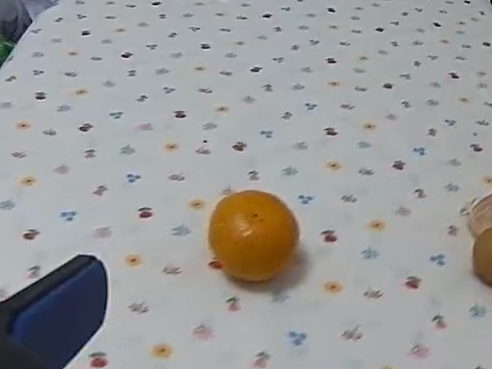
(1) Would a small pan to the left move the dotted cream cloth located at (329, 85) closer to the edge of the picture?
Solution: yes
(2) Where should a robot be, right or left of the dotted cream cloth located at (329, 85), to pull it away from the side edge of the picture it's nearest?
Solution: left
